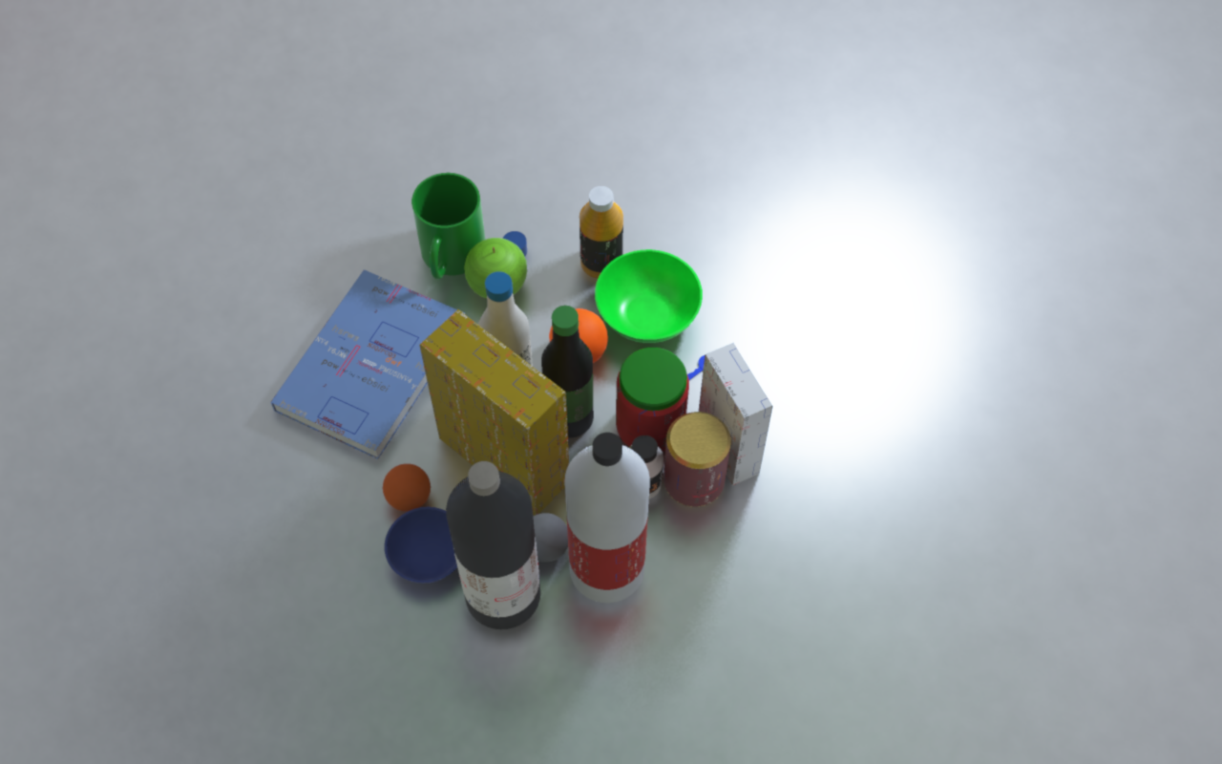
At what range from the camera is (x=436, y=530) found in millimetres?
1727

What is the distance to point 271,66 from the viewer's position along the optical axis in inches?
82.46

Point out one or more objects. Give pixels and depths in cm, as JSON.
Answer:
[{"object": "mug", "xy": [447, 208], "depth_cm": 192.7}, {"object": "box", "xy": [496, 407], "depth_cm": 156.7}]

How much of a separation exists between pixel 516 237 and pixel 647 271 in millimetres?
179

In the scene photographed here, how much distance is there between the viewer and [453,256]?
73.96 inches

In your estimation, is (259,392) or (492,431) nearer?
(492,431)

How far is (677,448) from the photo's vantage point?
1666 mm

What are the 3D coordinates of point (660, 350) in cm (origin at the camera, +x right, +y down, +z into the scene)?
(5.8, -3.8, 171.9)

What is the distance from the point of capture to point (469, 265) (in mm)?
1853

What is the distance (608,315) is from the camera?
6.102 feet

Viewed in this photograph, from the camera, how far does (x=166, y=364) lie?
184.7 centimetres

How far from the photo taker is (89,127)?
6.685ft

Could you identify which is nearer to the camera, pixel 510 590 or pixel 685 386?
pixel 510 590

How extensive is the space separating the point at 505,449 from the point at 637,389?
17.1 cm

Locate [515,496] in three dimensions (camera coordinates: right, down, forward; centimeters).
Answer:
(-9.6, 11.5, 146.8)

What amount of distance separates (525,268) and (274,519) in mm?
444

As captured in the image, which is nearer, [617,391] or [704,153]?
[617,391]

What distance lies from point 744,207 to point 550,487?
50.6 cm
